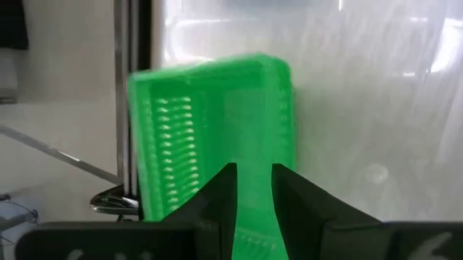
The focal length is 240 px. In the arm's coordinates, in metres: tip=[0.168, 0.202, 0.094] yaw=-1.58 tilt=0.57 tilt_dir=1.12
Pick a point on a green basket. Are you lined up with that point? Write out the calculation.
Green basket: pixel (210, 123)
Going straight down, the gripper lands at: (306, 142)
Offset right in the picture ≈ -0.077 m
Offset up in the picture ≈ 0.016 m
Picture right, in the arm's axes = (cos(yaw), sin(yaw)) = (cos(-1.58), sin(-1.58)) = (-0.009, -1.000)
Picture up, in the arm's axes = (-sin(yaw), cos(yaw)) = (1.000, -0.009)
Move = offset right · picture right + offset up · picture up = -0.077 · (-0.009, -1.000) + 0.016 · (1.000, -0.009) = (0.017, 0.077) m
Goal = tip + move = (0.168, 0.202) + (0.017, 0.077) = (0.185, 0.279) m
Length of the move = √(0.017² + 0.077²) = 0.079 m
Lined up (within 0.02 m)? 0.079 ≥ 0.02, so no
